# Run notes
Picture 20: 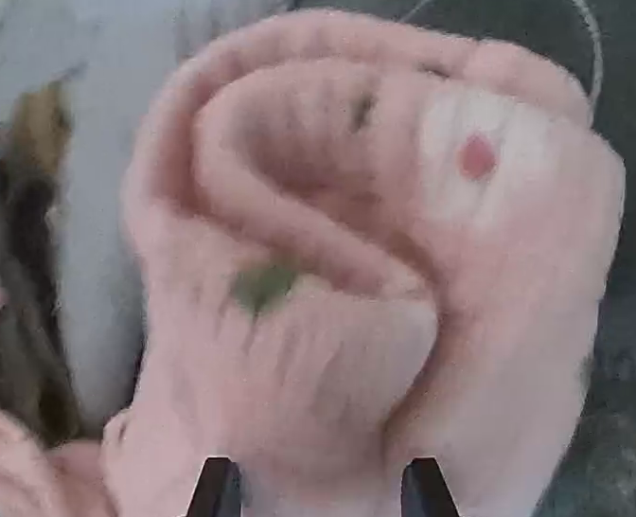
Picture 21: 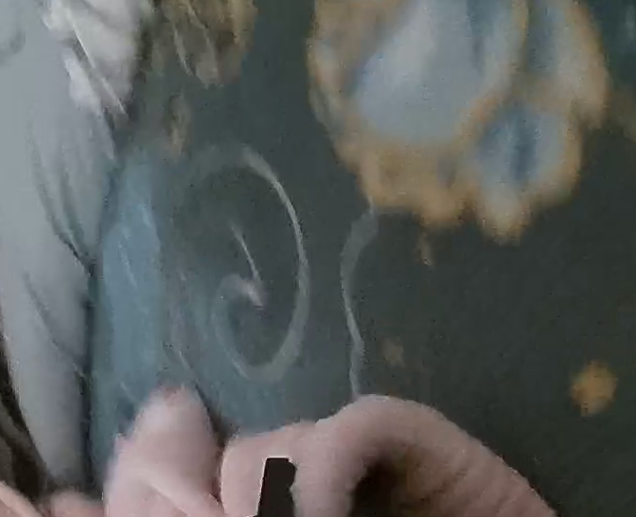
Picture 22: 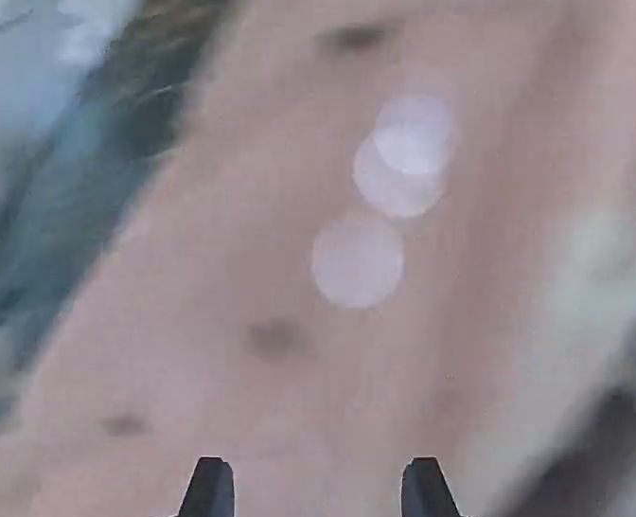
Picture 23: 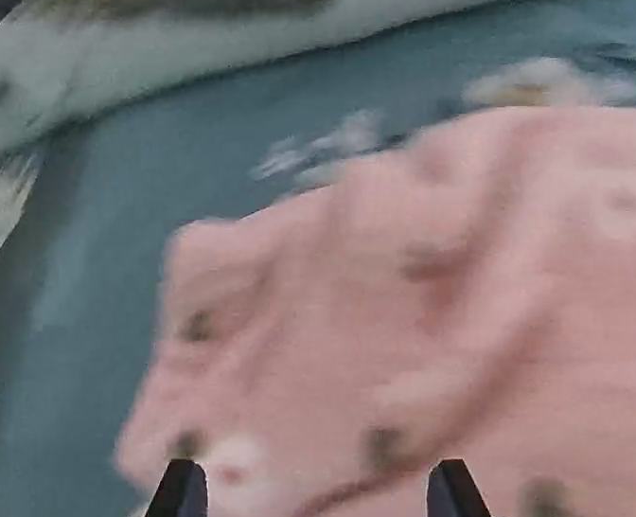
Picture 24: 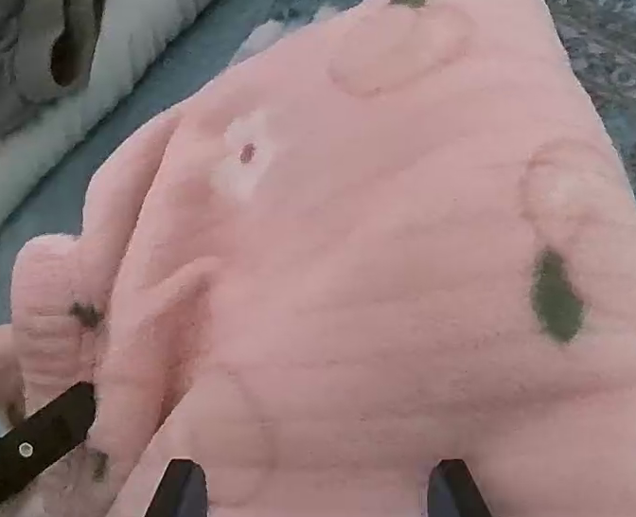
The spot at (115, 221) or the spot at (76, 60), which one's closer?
The spot at (115, 221).
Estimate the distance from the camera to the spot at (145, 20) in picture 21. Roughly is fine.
239 millimetres.
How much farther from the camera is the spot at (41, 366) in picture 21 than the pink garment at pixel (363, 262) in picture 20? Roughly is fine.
261 millimetres.
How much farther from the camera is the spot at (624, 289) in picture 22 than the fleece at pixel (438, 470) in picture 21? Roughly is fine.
38 millimetres.
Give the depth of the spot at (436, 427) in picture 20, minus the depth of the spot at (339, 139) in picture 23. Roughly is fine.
-248 millimetres.
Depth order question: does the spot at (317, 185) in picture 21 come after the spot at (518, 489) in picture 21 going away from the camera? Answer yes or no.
Yes.
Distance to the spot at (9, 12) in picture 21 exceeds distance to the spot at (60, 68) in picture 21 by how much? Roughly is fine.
46 millimetres.
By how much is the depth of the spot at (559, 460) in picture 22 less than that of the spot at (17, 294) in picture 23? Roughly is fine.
299 millimetres.
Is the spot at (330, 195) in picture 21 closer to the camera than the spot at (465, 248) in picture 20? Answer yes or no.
No.
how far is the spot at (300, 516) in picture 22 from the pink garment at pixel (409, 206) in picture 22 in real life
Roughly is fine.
109 millimetres.
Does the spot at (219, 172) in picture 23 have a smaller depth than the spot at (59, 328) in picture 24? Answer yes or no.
No.
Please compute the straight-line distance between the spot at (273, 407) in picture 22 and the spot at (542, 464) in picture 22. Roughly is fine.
96 millimetres.
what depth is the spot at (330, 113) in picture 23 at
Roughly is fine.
379 millimetres.
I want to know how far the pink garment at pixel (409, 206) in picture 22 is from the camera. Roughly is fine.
187 millimetres.
